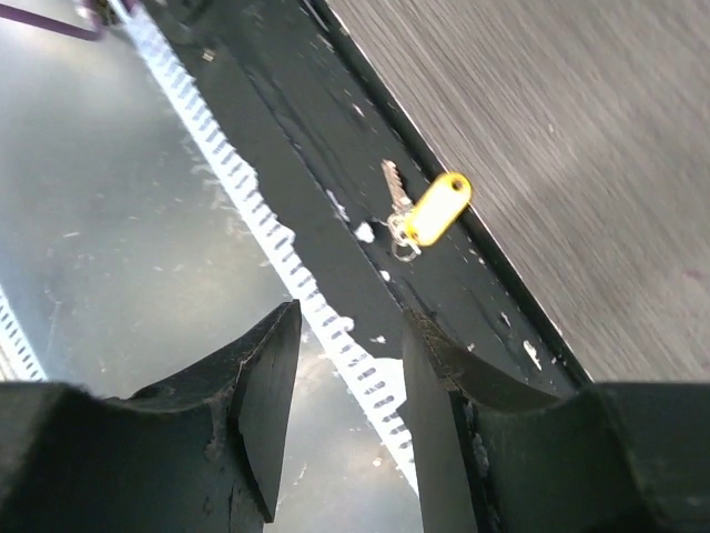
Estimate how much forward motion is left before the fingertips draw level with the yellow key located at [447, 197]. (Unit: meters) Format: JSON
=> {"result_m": 0.11}
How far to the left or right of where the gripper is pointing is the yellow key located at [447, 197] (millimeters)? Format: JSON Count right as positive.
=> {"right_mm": 55}
